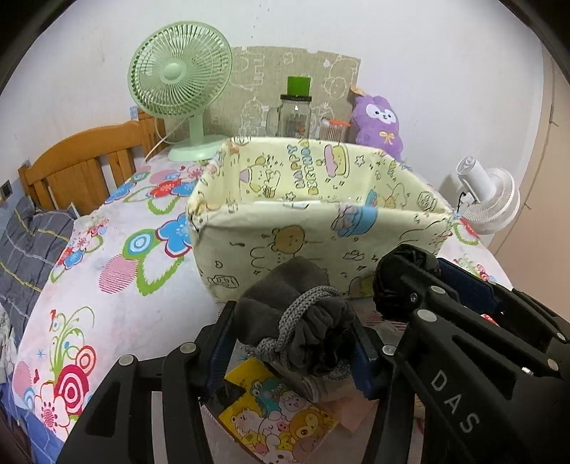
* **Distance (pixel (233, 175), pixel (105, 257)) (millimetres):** 195
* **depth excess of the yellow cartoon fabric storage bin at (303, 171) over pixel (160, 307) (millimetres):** 79
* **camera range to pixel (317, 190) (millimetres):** 267
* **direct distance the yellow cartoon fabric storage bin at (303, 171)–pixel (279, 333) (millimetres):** 211
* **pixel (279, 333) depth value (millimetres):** 85
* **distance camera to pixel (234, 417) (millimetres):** 97
